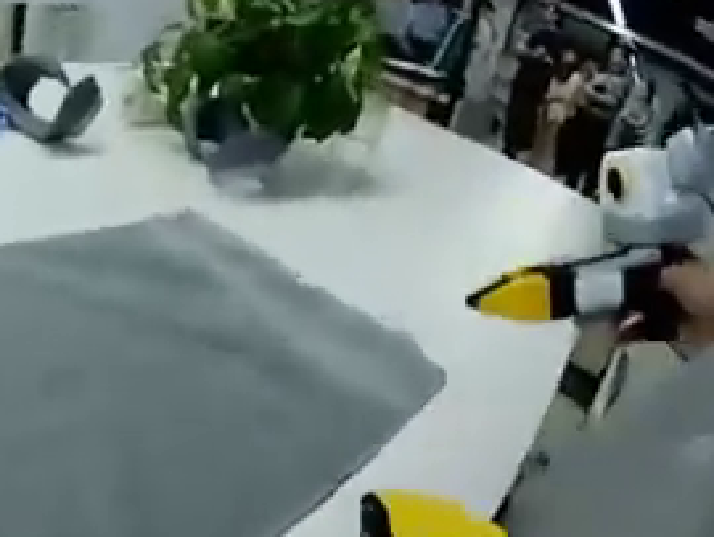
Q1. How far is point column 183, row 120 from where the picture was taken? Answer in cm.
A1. That's 77.4 centimeters.

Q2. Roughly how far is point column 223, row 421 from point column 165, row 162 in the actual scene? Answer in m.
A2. 0.485 meters or so.

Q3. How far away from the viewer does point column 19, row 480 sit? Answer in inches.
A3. Somewhere near 9.6 inches.

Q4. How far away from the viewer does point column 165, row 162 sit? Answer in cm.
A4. The depth is 72.8 centimeters.

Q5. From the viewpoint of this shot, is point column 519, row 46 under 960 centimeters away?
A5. Yep

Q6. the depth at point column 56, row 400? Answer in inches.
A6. Around 11.9 inches.

